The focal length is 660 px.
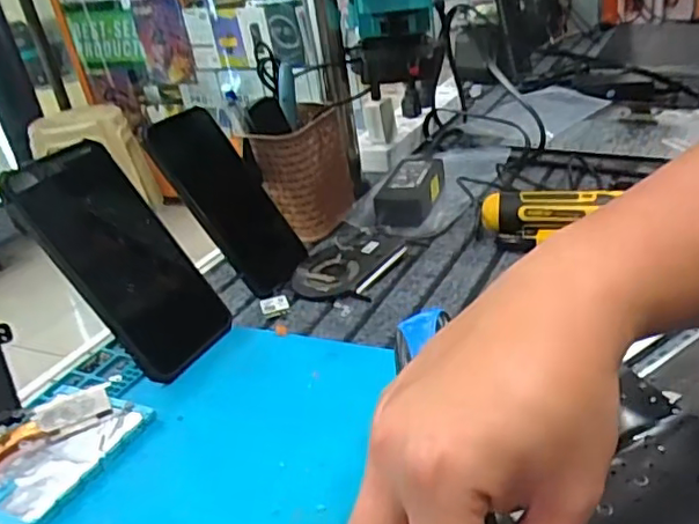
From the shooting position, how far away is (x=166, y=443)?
41.1 cm

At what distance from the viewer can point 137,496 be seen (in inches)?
14.81

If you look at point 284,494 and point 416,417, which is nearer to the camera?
point 416,417

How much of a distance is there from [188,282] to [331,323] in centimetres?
10.9

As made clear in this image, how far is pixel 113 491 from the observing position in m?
0.385

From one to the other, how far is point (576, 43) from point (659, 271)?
3.882 feet

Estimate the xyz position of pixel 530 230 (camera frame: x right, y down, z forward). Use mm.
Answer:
(156, -27, 557)

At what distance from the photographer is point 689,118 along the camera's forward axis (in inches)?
30.66

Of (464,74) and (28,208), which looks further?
(464,74)

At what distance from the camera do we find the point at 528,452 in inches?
8.51

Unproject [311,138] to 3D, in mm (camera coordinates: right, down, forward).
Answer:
(-32, -111, 604)

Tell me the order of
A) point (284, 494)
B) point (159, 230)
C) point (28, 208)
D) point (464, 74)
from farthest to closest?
point (464, 74), point (159, 230), point (28, 208), point (284, 494)

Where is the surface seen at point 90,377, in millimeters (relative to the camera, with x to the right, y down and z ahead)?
(-177, 80, 485)

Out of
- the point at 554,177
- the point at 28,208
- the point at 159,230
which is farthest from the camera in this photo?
the point at 554,177

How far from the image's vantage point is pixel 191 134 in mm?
579

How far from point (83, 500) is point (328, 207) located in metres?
0.335

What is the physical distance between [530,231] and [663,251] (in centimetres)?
30.6

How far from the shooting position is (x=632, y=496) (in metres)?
0.315

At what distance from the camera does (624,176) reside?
665 mm

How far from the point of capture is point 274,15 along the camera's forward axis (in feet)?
8.114

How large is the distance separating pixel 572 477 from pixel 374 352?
246 mm

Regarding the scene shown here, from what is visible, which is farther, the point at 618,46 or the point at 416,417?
the point at 618,46

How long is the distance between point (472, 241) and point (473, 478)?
15.17 inches
